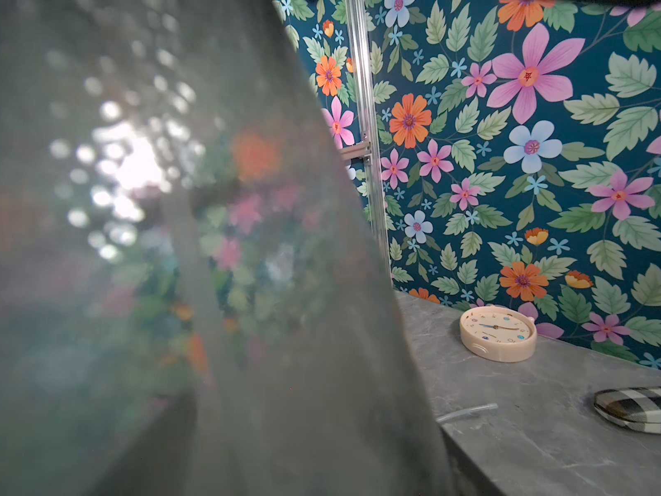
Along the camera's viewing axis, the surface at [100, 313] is 4.9 centimetres out.
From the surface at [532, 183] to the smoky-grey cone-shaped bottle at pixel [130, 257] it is 67.0 centimetres.
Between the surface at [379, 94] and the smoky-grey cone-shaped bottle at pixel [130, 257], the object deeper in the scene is the surface at [379, 94].
